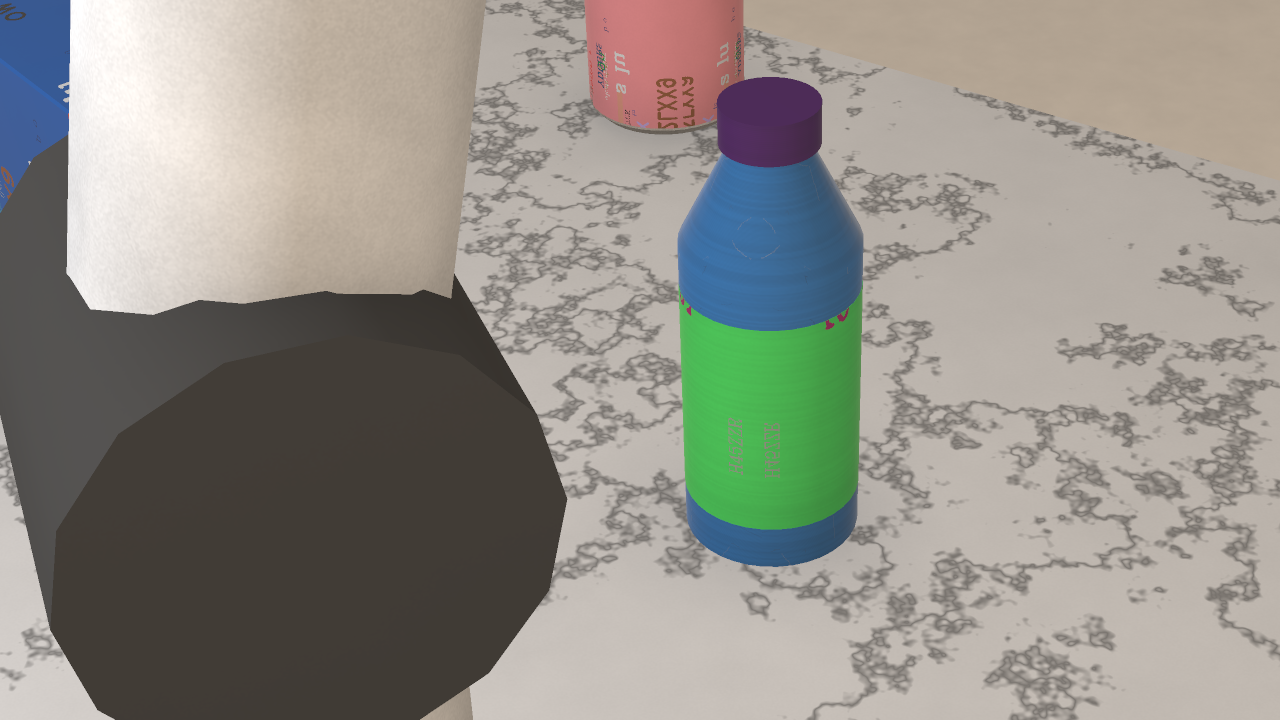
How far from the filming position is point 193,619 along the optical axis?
403 millimetres

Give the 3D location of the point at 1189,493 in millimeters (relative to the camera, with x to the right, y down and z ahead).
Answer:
(177, 43, 706)

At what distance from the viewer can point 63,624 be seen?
39.3 cm

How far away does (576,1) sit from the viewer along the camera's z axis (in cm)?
102.6

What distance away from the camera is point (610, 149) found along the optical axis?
90.8 cm

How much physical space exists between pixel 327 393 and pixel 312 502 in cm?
2.3

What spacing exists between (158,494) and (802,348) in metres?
0.287

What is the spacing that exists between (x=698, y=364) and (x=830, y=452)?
1.96 inches

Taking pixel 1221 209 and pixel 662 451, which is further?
pixel 1221 209

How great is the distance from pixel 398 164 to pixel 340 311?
28mm

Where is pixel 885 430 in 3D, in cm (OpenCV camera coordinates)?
(8.3, 2.4, 74.1)

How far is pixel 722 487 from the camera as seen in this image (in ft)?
2.208

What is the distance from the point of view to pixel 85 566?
15.28 inches

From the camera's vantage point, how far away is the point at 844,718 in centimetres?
62.8

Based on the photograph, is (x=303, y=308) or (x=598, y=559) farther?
(x=598, y=559)

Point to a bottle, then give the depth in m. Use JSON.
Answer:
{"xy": [770, 336], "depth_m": 0.635}

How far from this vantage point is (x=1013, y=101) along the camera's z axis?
259.1 cm

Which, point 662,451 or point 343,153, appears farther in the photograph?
point 662,451
